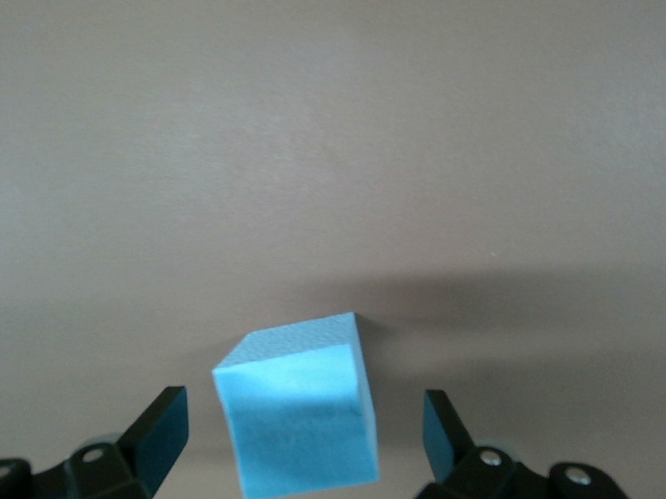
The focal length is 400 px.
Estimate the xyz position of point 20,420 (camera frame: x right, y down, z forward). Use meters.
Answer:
(-0.192, 0.103, 0.243)

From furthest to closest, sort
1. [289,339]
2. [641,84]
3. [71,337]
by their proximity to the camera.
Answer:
[71,337] > [641,84] > [289,339]

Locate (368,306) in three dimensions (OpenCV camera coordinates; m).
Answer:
(0.019, 0.031, 0.225)

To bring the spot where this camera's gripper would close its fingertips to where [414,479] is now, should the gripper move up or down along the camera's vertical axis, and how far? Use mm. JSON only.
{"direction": "down", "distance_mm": 71}

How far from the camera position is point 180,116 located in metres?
0.226

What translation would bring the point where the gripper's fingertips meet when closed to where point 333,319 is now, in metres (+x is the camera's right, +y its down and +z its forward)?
(0.010, -0.024, 0.049)

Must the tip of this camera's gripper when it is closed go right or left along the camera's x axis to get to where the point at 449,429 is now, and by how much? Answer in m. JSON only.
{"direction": "right", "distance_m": 0.044}

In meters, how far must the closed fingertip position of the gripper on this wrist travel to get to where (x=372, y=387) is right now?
0.073

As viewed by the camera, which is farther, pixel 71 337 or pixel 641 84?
pixel 71 337

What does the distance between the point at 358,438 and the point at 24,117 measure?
0.253 m

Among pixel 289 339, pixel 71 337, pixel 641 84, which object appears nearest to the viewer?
pixel 289 339

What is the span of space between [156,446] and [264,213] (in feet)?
0.432

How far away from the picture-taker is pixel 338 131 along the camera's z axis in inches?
8.69

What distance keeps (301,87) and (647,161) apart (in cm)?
18.9

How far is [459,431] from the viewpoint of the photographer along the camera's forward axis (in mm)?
118

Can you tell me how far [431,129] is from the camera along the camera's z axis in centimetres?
21.7

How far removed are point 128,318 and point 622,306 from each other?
27.8cm

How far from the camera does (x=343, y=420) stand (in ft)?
0.485

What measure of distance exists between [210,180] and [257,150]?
32 millimetres

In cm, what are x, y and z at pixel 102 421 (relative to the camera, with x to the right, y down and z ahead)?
(-14.0, 10.3, 24.0)

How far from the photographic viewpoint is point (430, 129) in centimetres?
21.7

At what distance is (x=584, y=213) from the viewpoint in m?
0.214

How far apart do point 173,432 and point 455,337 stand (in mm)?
150

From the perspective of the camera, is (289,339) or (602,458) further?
(602,458)

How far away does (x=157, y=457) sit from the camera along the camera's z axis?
0.125m

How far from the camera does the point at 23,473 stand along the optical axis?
100 millimetres

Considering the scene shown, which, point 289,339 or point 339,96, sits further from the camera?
point 339,96
